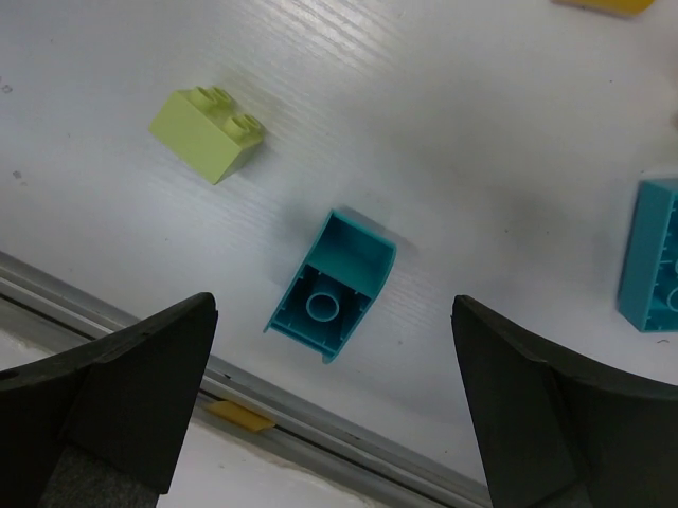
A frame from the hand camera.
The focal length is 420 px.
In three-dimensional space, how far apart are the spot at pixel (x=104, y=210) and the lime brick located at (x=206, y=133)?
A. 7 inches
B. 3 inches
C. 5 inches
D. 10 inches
B. 3 inches
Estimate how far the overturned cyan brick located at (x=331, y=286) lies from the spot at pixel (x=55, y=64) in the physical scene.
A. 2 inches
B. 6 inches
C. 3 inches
B. 6 inches
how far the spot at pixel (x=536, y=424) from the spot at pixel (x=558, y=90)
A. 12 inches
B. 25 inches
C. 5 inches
C. 5 inches
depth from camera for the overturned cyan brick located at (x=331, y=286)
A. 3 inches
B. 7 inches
B. 7 inches
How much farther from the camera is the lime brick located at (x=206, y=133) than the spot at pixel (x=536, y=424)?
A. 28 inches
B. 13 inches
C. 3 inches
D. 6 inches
C. 3 inches
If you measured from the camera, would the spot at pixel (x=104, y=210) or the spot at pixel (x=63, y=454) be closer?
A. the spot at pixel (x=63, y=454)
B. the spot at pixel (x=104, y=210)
A. the spot at pixel (x=63, y=454)
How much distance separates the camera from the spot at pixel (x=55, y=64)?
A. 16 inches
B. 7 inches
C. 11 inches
B. 7 inches
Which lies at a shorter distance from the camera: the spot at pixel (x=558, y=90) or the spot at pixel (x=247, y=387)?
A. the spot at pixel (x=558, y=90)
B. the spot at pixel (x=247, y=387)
A. the spot at pixel (x=558, y=90)
